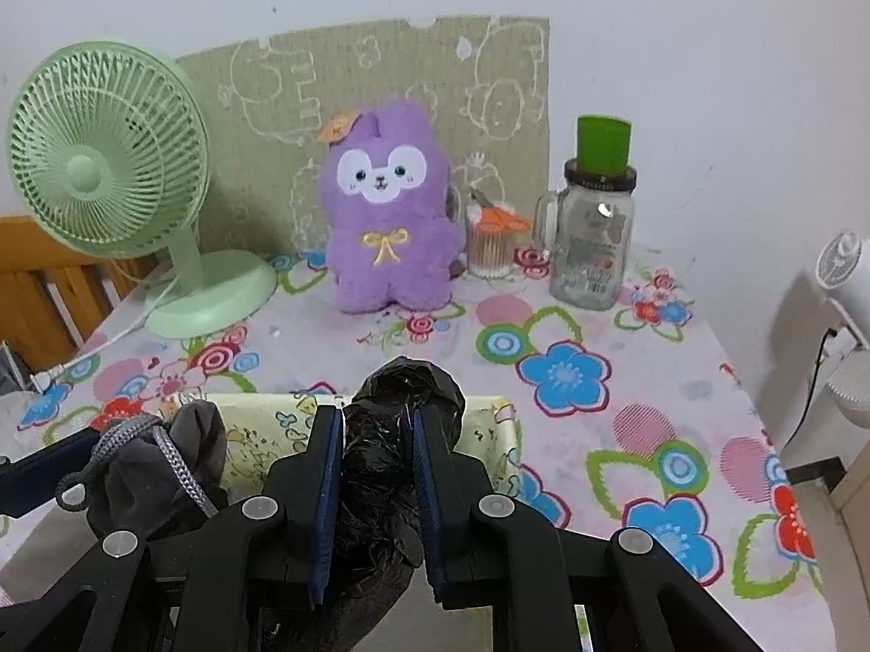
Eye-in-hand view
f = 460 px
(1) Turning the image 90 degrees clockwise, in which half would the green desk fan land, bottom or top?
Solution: Top.
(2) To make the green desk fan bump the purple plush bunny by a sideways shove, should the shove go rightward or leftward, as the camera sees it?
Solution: Rightward.
